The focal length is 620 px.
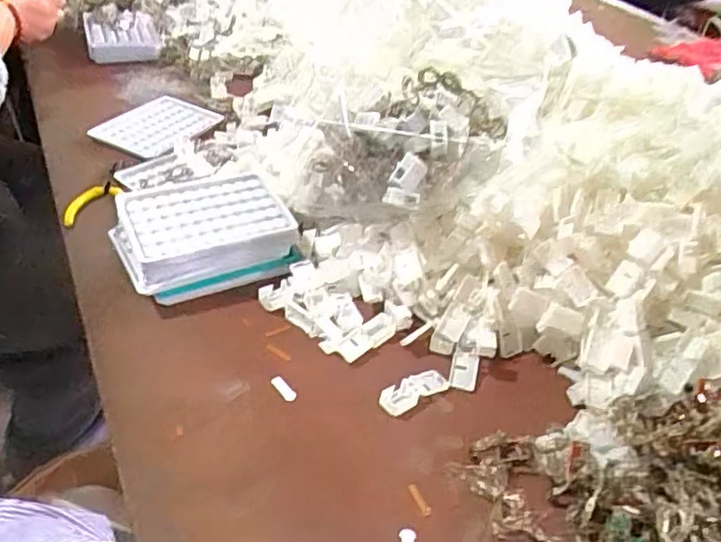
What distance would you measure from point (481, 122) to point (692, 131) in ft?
0.617

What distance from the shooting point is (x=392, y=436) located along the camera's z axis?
430 mm

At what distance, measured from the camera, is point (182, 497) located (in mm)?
381

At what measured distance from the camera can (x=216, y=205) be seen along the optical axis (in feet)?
1.781

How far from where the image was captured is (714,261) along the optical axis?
513 mm

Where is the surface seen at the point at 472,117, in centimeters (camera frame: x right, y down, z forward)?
(10.3, -14.2, 56.8)

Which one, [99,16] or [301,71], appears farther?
[99,16]

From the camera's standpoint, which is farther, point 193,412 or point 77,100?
point 77,100

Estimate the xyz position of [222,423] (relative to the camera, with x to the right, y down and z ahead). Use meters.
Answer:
(-0.094, 0.105, 0.422)

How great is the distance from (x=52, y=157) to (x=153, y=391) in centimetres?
37.9

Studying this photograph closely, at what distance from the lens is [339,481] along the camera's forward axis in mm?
401

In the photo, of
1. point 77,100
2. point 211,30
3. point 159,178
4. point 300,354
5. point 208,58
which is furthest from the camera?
point 211,30

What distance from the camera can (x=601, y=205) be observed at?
0.514 m

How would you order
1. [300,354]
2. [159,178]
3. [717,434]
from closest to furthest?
1. [717,434]
2. [300,354]
3. [159,178]

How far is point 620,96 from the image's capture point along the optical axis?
25.49 inches

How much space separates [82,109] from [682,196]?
0.686 metres

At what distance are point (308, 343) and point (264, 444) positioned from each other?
0.098m

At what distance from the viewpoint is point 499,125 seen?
21.75 inches

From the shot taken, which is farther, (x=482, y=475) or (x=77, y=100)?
(x=77, y=100)

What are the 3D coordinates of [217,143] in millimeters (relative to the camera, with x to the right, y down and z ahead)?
(-165, -147, 710)

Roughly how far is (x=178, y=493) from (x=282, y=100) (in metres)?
0.538

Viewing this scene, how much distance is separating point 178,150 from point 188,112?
0.368ft

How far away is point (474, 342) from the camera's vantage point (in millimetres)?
484
